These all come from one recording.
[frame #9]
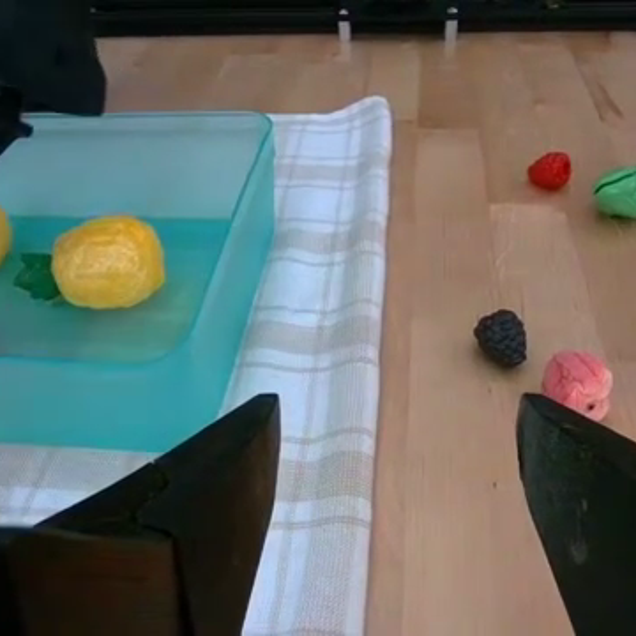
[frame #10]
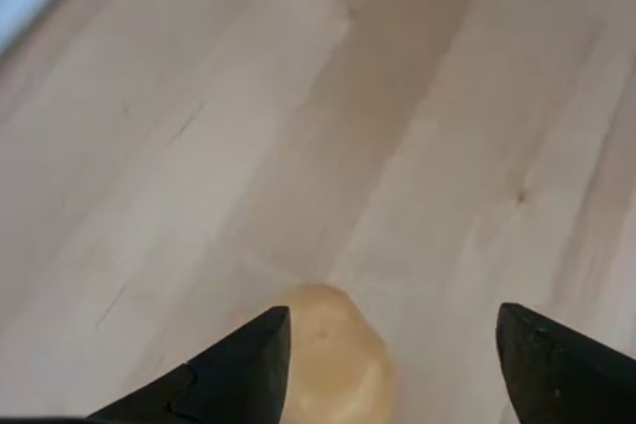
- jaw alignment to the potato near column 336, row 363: left 12 mm, down 32 mm
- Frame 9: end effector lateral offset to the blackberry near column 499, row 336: right 58 mm
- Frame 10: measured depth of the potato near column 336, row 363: 151 mm
